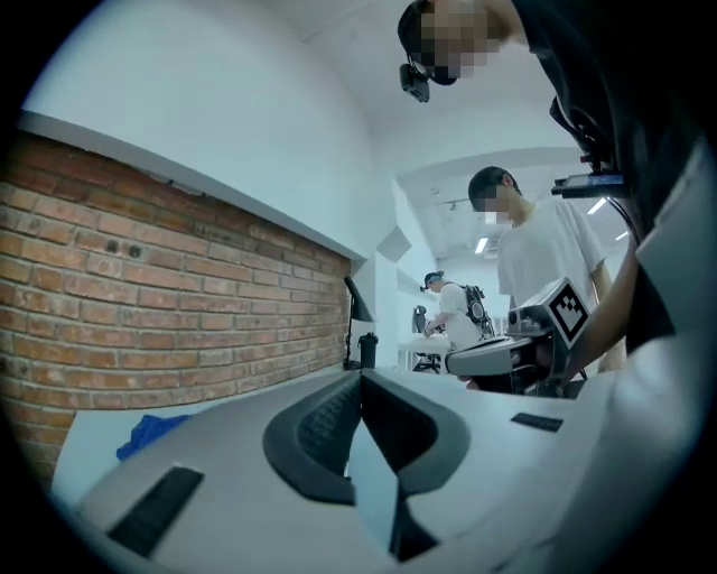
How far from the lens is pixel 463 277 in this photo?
540.6 cm

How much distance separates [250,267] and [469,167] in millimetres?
1563

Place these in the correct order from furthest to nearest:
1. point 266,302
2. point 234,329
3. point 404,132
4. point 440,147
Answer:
point 404,132 → point 440,147 → point 266,302 → point 234,329

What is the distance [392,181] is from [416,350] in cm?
145.2

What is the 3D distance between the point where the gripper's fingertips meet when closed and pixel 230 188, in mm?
584

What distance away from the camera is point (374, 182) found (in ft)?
3.843

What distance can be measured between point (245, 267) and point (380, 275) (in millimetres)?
811

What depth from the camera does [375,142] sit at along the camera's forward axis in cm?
133.0

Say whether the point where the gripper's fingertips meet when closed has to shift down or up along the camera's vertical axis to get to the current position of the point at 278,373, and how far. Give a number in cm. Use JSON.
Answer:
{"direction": "down", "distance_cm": 31.5}

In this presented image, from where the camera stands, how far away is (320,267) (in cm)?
91.5

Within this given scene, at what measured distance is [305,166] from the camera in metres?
0.624

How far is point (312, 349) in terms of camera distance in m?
0.813

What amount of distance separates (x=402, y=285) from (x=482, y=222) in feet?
10.370

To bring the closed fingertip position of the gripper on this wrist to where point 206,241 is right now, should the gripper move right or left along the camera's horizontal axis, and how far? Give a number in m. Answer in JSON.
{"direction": "left", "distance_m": 0.496}

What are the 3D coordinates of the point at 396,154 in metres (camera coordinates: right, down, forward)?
(0.320, -1.129, 1.205)

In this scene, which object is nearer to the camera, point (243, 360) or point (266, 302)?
point (243, 360)

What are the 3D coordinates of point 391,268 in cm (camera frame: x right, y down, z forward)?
(26.5, -14.6, 133.0)

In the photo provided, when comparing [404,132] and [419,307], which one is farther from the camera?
[419,307]

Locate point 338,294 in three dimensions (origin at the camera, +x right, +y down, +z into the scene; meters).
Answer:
(-0.121, 0.047, 1.041)

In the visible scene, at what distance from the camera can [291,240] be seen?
74.5cm

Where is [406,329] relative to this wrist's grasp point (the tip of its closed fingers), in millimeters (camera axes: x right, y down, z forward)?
(722, 596, 2386)

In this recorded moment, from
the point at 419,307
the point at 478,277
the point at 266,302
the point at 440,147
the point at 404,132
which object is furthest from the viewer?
the point at 478,277

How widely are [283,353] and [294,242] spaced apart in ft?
1.655

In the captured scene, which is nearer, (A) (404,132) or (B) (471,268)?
(A) (404,132)

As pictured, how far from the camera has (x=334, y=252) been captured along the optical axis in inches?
40.42

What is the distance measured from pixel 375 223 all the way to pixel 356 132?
0.812 metres

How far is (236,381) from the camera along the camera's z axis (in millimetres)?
475
